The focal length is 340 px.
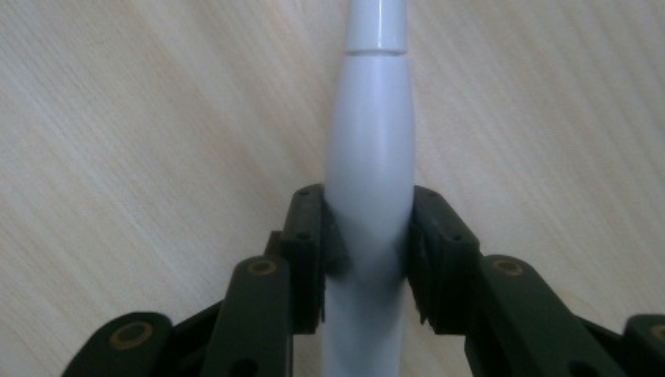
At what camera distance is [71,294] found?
12.9 centimetres

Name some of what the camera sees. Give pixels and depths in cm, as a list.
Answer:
- handle (369, 204): 8.5 cm

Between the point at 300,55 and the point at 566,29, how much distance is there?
0.093m

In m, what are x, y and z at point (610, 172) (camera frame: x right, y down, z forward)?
(0.104, -0.006, 0.127)

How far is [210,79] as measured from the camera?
11.7 centimetres

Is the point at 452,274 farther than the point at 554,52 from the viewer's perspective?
No

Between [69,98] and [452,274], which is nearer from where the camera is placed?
[452,274]

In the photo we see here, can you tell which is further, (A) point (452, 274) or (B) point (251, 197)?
(B) point (251, 197)

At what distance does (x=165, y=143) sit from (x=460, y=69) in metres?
0.107

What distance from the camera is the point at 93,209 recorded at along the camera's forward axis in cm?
12.4

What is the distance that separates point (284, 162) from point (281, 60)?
3.5cm

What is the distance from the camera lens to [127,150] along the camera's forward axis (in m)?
0.120

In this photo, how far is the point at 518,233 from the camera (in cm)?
13.0

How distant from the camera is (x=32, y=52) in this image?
114 mm

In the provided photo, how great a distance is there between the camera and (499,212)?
128 mm

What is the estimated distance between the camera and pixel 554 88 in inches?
4.75

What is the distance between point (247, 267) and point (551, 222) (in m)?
0.118

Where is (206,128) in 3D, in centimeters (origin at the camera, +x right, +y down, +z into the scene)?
(-4.4, -2.1, 12.0)
